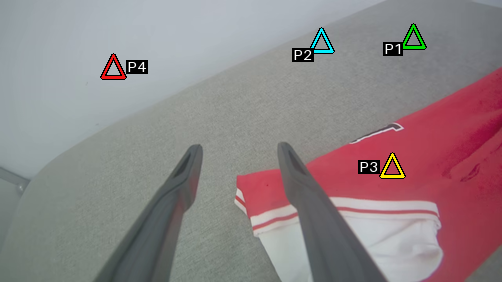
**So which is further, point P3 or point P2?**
point P2

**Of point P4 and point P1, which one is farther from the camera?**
point P4

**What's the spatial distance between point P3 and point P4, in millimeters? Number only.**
591

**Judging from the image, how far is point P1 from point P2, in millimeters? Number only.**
170

